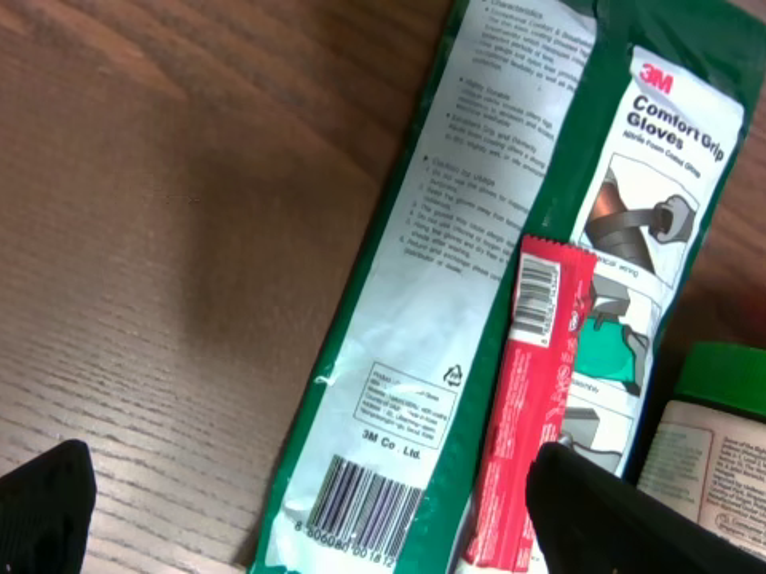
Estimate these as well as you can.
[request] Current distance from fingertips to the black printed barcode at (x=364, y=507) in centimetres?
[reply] about 10.9 cm
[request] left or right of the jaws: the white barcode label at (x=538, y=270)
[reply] right
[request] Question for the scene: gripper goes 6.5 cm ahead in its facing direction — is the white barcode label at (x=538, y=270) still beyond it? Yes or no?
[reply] yes
